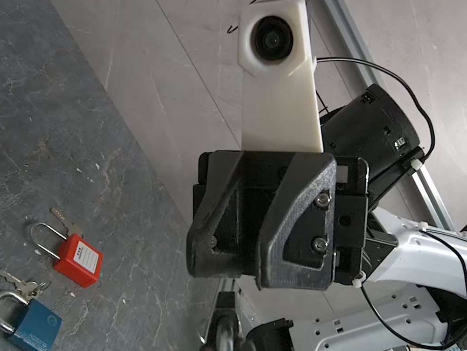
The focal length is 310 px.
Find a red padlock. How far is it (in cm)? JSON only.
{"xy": [80, 260], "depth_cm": 34.9}
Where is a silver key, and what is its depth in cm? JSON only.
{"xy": [74, 229], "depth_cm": 39.2}
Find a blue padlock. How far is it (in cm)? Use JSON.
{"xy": [33, 336], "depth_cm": 27.1}
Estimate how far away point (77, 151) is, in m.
0.473
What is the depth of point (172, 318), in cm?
48.2
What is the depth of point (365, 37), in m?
0.623
